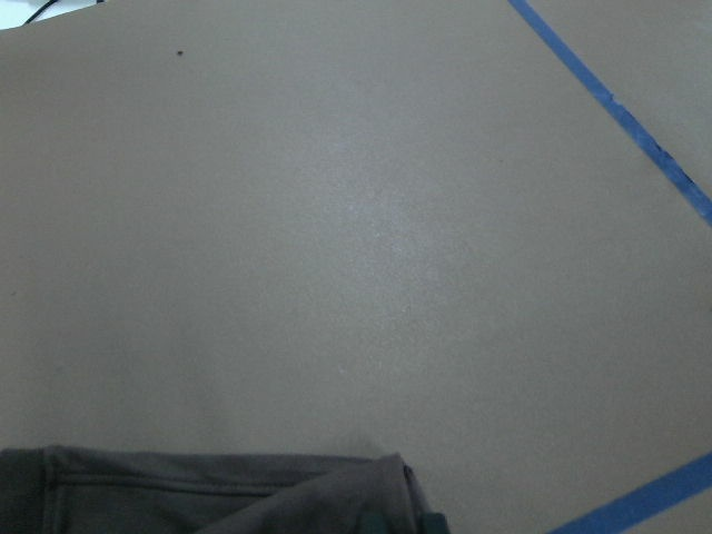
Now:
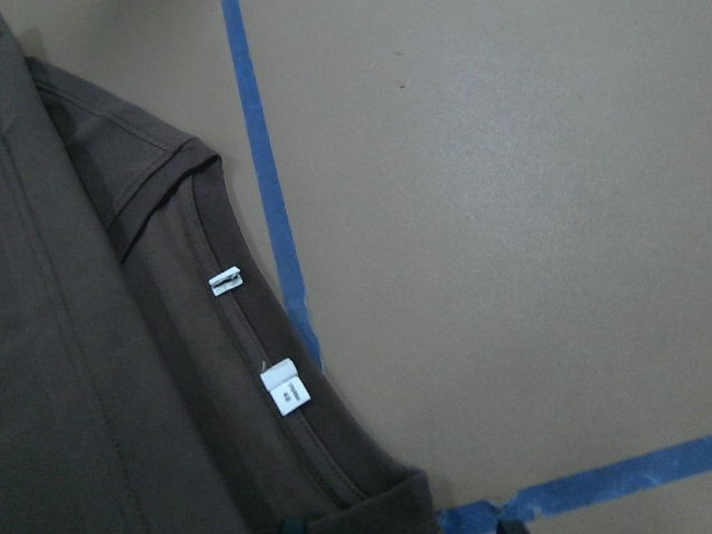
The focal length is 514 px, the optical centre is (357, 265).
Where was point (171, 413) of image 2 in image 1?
out of view
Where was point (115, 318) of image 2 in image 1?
out of view
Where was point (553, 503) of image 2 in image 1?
out of view
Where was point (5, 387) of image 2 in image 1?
out of view
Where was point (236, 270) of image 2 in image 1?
out of view
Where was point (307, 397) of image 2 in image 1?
out of view
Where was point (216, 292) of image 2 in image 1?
out of view
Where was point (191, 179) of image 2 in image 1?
out of view
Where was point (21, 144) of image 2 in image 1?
out of view
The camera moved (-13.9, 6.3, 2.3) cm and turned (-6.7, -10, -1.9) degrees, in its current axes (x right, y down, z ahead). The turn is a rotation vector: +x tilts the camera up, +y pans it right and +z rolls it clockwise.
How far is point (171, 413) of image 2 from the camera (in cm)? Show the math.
In image 1: out of view, so can't triangulate
Depth ≈ 20.3 cm
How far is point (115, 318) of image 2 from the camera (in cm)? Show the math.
In image 1: out of view, so can't triangulate
Depth ≈ 22.4 cm
